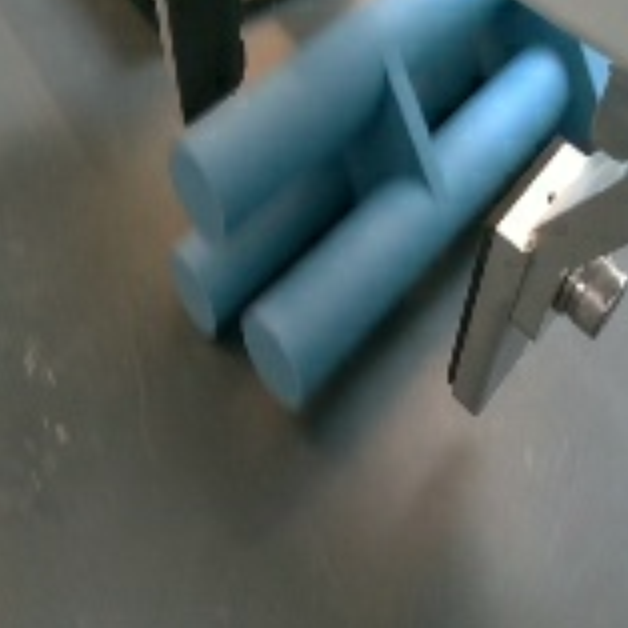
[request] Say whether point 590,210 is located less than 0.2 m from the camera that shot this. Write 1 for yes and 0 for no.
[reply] 1
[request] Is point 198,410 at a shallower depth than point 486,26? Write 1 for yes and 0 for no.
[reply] 1
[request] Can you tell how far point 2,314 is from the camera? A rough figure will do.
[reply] 0.16 m
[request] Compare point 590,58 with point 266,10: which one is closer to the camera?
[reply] Point 590,58
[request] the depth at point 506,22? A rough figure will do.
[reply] 0.18 m
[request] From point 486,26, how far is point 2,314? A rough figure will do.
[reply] 0.15 m
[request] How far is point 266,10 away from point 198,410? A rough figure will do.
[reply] 0.14 m
